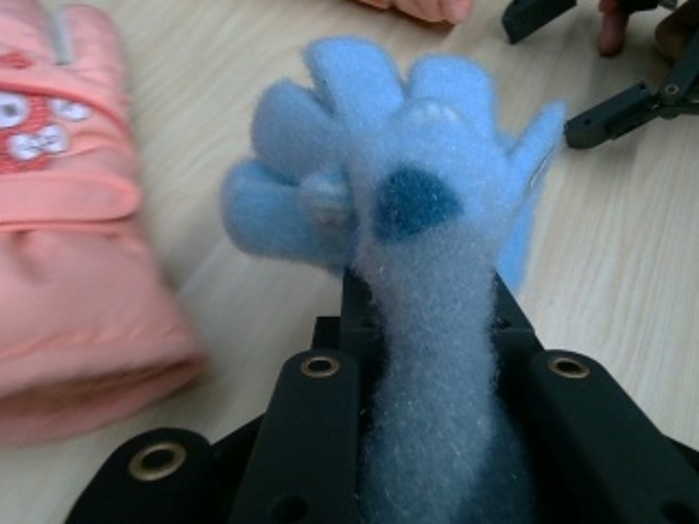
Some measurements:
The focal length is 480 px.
Q1. Which sits in front relative to the camera, point [92, 267] or point [298, 169]? Tell me briefly.
A1. That's point [298, 169].

Q2. Which sits in front relative to the camera, point [610, 431] or the fluffy blue glove @ [407, 219]? Tell me briefly.
A2. That's point [610, 431].

Q3. Which sits in front relative to the camera, point [160, 88] or point [573, 385]? Tell me briefly.
A3. That's point [573, 385].

Q4. Which sits in front relative to the camera, point [116, 317] or point [584, 391]? Tell me briefly.
A4. That's point [584, 391].

Q5. How much is the distance from the fluffy blue glove @ [407, 219] to point [610, 431]? Tell me briefly.
A5. That's roughly 45 mm.

